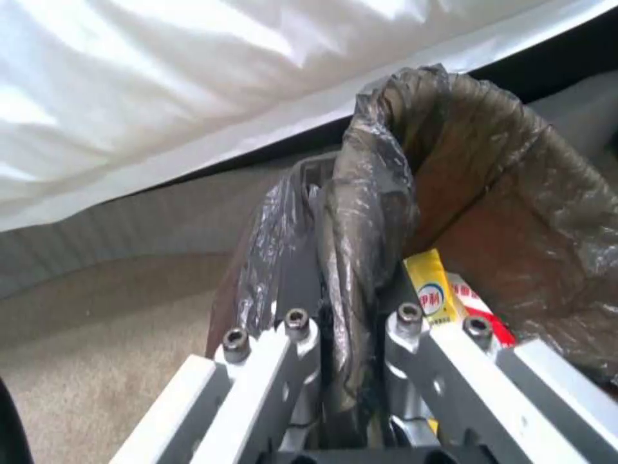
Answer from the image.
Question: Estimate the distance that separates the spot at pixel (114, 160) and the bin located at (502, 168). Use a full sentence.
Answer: The 3D distance between the spot at pixel (114, 160) and the bin located at (502, 168) comes to 33.4 centimeters.

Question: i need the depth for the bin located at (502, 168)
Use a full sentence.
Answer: From where the picture was taken, the bin located at (502, 168) is about 20.8 centimeters away.

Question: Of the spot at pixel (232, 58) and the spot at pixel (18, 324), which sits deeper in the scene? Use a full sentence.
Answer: As for the spot at pixel (232, 58) and the spot at pixel (18, 324), the farther away is the spot at pixel (18, 324).

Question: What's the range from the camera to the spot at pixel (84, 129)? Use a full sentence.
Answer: The spot at pixel (84, 129) lies at roughly 27.8 centimeters from the camera.

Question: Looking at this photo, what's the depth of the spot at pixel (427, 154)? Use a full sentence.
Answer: The camera is separated from the spot at pixel (427, 154) by 19.1 centimeters.

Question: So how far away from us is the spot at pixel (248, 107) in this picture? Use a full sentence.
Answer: The z-distance from the camera to the spot at pixel (248, 107) is 29.2 centimeters.

